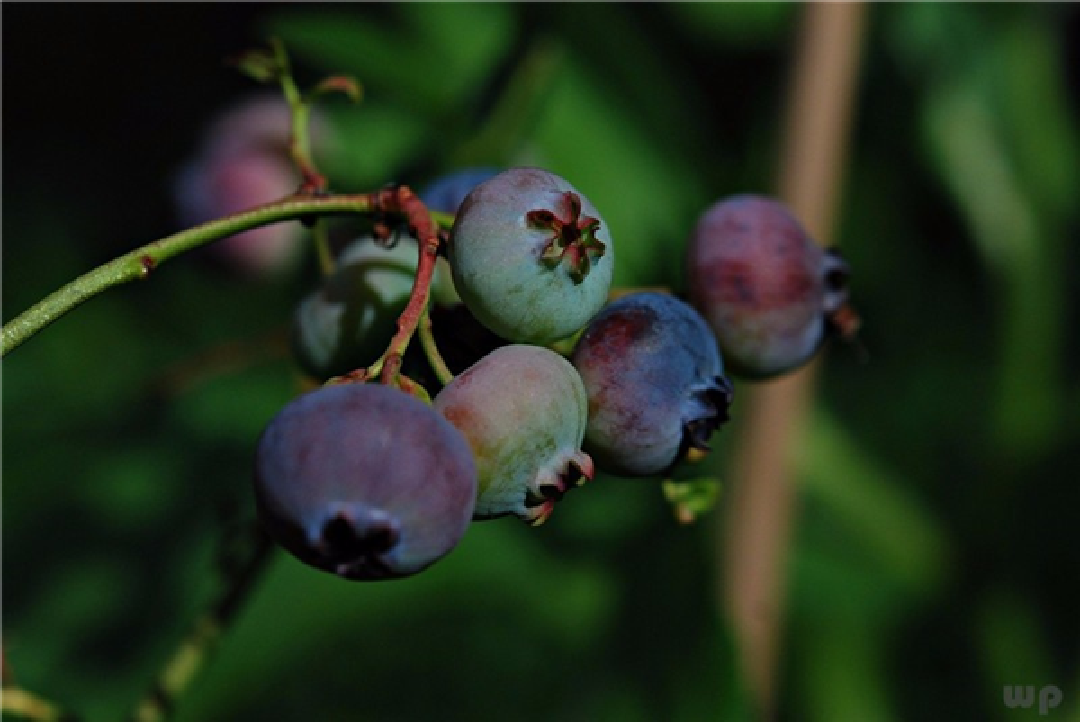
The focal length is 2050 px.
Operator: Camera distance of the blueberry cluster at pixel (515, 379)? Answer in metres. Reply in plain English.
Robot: Roughly 0.143 m.
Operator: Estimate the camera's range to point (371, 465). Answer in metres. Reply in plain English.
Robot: About 0.133 m from the camera.
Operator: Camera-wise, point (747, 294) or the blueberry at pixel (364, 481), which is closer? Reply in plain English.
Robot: It looks like the blueberry at pixel (364, 481) is nearer.
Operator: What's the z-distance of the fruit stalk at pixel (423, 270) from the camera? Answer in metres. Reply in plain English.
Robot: I'd estimate 0.143 m.
